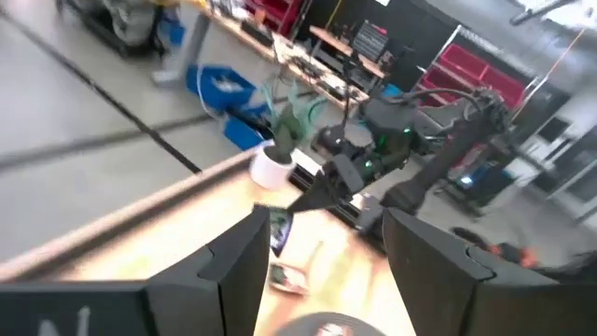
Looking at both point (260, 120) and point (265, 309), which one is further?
point (260, 120)

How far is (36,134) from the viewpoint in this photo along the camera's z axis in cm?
159.9

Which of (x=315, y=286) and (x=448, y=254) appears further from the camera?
(x=315, y=286)

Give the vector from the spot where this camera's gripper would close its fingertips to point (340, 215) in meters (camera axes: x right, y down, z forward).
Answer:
(0.094, 0.096, 0.678)

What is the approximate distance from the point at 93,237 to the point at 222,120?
237.9cm

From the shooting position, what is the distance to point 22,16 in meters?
2.424

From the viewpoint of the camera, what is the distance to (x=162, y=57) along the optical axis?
3.110m

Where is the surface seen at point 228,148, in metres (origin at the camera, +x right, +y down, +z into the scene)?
(-0.578, -0.174, 2.392)

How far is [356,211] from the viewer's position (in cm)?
81.8

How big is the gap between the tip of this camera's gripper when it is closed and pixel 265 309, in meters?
0.428

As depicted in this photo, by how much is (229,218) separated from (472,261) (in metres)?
0.566

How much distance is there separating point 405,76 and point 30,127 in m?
4.197

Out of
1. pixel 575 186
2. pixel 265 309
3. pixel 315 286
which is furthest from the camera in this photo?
pixel 575 186

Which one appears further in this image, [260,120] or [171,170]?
[260,120]

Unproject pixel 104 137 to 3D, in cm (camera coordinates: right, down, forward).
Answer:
(-119.9, -20.1, 182.0)

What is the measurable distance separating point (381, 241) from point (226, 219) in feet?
1.306

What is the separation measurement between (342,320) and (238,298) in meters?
0.530

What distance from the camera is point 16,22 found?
90.98 inches

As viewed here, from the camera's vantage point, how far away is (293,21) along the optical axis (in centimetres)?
485.8

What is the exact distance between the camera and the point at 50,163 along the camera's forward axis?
1.501m

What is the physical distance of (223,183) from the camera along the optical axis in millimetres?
672

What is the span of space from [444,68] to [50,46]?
13.967 feet

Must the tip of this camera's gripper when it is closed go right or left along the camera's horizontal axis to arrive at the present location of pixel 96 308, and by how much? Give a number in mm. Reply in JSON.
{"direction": "left", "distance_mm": 34}

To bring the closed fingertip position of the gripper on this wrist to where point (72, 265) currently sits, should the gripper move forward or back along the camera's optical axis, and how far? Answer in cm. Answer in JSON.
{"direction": "forward", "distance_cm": 28.1}

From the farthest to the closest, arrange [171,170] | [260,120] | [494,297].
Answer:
[260,120]
[171,170]
[494,297]

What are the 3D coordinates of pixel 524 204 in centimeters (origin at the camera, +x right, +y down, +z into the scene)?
(333.6, 50.8, 445.6)

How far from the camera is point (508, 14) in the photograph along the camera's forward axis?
3.863 metres
